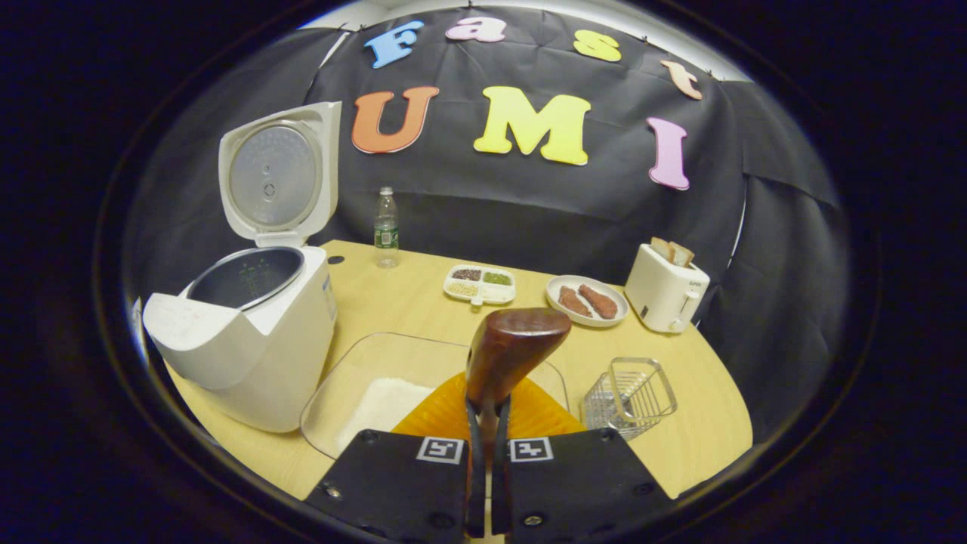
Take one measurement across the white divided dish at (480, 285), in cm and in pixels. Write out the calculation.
Actual size ≈ 17.1 cm
Edges: (443, 285), (515, 285)
Apparent size = 515 − 443 = 72 px
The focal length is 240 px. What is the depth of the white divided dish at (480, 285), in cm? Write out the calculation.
Depth = focal length × actual size / apparent size = 240 × 17.1 / 72 = 57.0 cm
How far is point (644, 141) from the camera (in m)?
0.573
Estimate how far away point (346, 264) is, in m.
0.613
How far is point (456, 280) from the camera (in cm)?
56.9
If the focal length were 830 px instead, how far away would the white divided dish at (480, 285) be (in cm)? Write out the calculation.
Depth = focal length × actual size / apparent size = 830 × 17.1 / 72 = 197.1 cm
